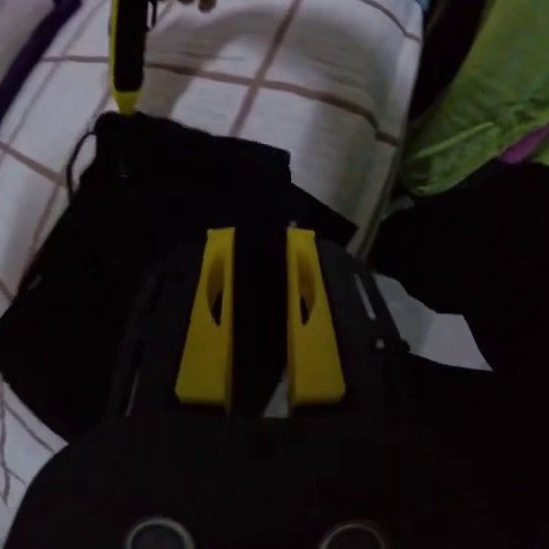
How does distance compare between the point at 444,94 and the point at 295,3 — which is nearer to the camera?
the point at 295,3

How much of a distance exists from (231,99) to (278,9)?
0.611 feet

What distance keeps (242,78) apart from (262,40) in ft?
0.243

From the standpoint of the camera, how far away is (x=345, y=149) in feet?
0.932

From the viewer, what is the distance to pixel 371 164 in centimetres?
31.5

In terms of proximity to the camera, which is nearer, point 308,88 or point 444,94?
point 308,88

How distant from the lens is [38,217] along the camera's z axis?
0.312 m

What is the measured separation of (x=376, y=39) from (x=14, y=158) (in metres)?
0.649

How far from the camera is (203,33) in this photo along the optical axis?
29.2 centimetres

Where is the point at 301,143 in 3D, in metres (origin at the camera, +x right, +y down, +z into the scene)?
(0.032, -0.144, 0.281)

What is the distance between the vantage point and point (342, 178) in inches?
11.33

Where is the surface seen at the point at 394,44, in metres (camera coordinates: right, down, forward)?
(0.194, -0.335, 0.296)

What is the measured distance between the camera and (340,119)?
11.04 inches

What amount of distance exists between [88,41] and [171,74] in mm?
268

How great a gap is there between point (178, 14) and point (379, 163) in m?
0.406

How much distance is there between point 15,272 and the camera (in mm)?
316

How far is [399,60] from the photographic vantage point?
0.308 meters

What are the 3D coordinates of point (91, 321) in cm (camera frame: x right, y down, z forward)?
(-21.5, 6.3, 28.0)

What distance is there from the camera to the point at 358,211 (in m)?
0.311

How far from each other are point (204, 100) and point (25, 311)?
38.3cm
